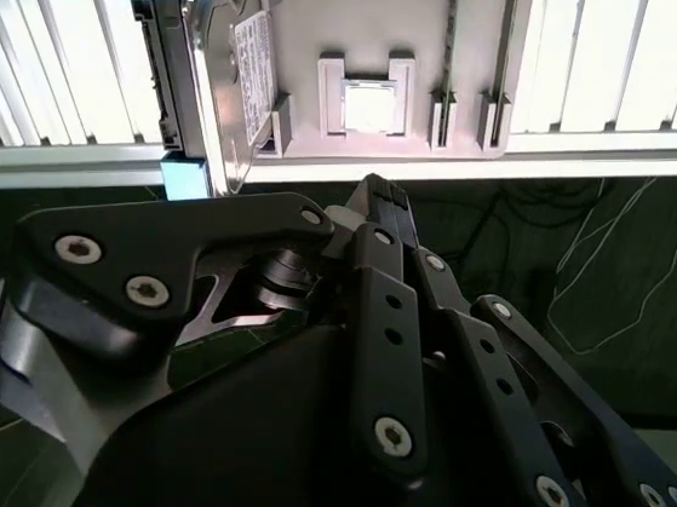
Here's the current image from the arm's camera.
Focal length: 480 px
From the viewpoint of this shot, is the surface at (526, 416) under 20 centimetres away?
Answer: Yep
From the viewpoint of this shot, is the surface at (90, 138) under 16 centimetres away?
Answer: Nope
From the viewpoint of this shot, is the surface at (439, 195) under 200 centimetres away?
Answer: Yep
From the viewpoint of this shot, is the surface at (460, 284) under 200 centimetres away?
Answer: Yep
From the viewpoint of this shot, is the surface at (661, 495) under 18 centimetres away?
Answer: Yep
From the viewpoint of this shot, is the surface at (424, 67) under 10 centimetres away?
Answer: Nope
